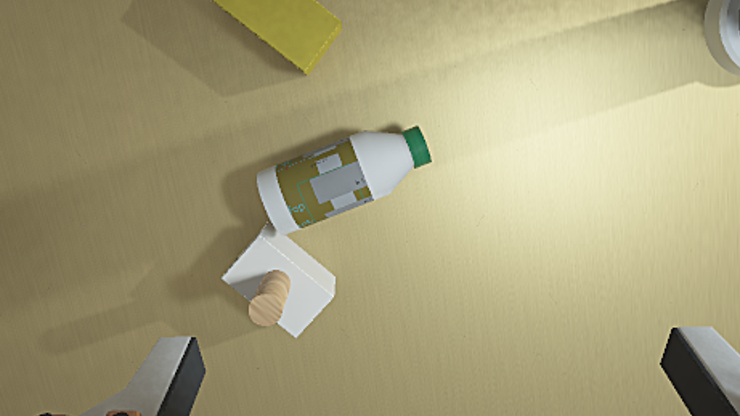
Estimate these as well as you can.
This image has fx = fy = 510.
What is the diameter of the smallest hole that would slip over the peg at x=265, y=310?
0.9 inches

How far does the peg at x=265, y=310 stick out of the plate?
2.0 inches

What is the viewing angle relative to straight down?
11 deg

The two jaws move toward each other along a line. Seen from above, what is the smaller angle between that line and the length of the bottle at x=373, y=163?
19 deg

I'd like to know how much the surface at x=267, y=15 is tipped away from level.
0 deg

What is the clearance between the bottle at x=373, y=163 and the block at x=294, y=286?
0.3 inches

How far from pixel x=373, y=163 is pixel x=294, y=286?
4.3 inches

